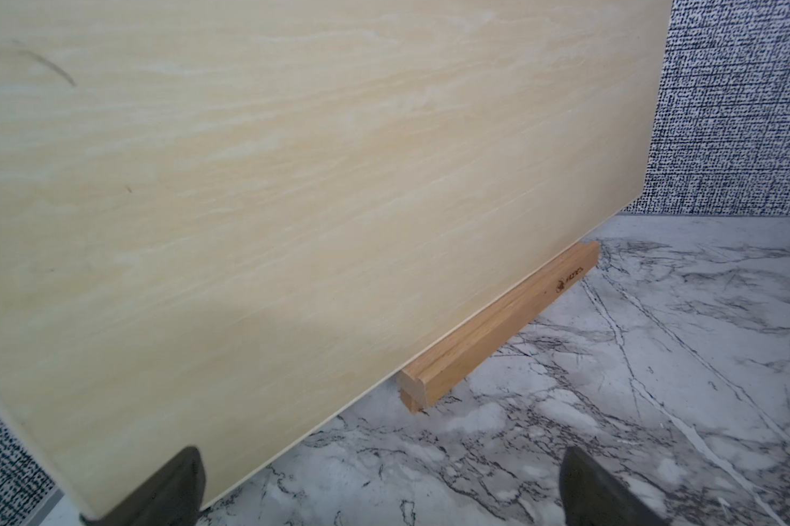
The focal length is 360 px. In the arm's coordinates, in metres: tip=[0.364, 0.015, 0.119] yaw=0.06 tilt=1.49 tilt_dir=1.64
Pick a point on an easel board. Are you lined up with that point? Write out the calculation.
Easel board: at (237, 155)
Where the gripper would land if it went straight down: below the picture
Gap right in the picture ≈ -0.039 m
Gap up in the picture ≈ 0.062 m
Picture right, in the arm's axes = (cos(yaw), sin(yaw)) = (cos(0.06), sin(0.06)) = (0.998, 0.060)
Picture up, in the arm's axes = (-sin(yaw), cos(yaw)) = (-0.060, 0.998)
Move = gap right × picture right + gap up × picture up = -0.039 × (0.998, 0.060) + 0.062 × (-0.060, 0.998) = (-0.043, 0.060) m
New position = tip + move = (0.364, 0.015) + (-0.043, 0.060) = (0.321, 0.075) m
Length of the move = √((-0.043)² + 0.060²) = 0.074 m
Lined up (within 0.02 m)? 0.074 ≥ 0.02, so no
